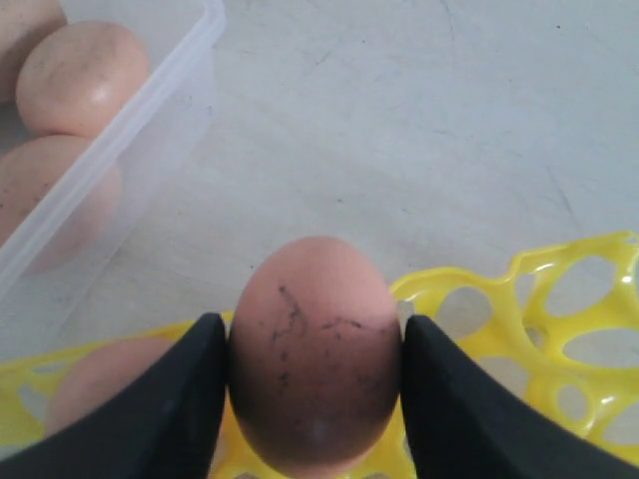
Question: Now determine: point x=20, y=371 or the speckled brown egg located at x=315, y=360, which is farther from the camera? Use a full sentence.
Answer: As for point x=20, y=371 and the speckled brown egg located at x=315, y=360, the farther away is point x=20, y=371.

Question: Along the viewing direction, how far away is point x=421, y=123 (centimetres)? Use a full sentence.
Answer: The camera sees point x=421, y=123 at a depth of 24.0 centimetres.

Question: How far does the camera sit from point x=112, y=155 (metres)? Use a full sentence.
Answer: Point x=112, y=155 is at a depth of 0.157 metres.

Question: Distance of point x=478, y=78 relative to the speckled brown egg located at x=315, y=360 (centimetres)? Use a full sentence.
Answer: Measured point to point, the speckled brown egg located at x=315, y=360 and point x=478, y=78 are 20.3 centimetres apart.

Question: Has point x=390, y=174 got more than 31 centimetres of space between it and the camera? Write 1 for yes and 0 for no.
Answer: 0

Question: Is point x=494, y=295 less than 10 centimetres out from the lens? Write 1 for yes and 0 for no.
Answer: 0

